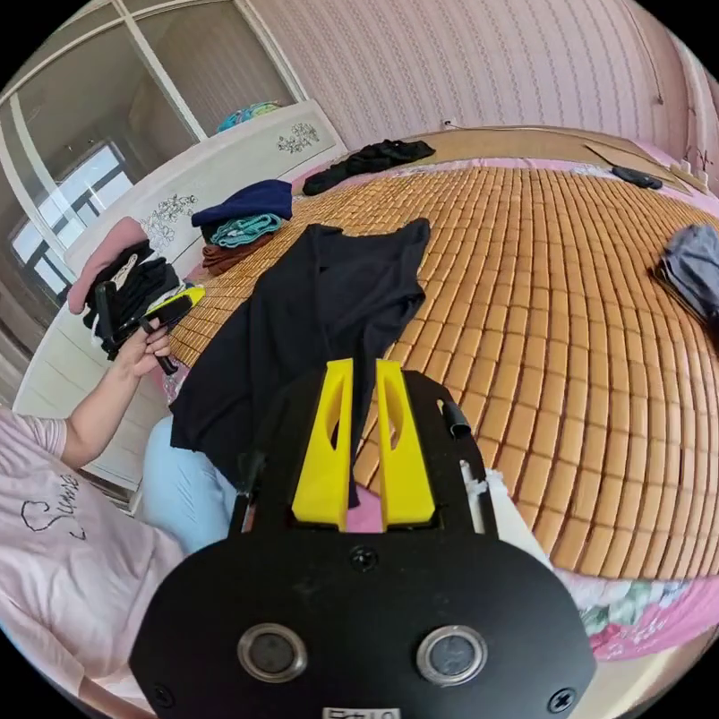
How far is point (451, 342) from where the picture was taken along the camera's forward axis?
0.956 ft

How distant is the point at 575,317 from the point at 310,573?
34.9 centimetres

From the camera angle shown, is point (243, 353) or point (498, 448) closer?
point (498, 448)

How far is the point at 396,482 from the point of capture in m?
0.065

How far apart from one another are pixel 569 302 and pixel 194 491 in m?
0.752

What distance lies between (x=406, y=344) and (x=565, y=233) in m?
0.360

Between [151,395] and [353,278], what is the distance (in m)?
1.462

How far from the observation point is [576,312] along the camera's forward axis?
0.240 meters

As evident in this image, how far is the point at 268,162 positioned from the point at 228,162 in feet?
0.860

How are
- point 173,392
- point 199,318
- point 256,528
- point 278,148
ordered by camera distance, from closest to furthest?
point 256,528 → point 173,392 → point 199,318 → point 278,148

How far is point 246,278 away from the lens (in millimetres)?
657

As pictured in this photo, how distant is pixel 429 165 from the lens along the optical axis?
2.508 ft

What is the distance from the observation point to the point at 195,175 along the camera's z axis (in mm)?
932

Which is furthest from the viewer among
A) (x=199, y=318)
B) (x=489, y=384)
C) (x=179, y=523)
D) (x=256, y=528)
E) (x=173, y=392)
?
(x=199, y=318)

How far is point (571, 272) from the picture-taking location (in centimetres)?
27.3

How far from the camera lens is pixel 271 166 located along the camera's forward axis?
1228 millimetres

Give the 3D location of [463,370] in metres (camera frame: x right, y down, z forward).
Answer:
(0.115, 0.012, 0.264)

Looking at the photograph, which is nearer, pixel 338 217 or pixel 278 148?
pixel 338 217

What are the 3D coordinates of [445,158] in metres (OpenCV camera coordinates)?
(0.334, -0.785, 0.767)

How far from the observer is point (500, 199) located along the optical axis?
0.448 metres

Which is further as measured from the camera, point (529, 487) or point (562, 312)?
point (562, 312)

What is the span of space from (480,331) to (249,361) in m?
0.357

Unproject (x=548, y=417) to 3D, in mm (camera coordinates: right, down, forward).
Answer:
(180, 55, 197)
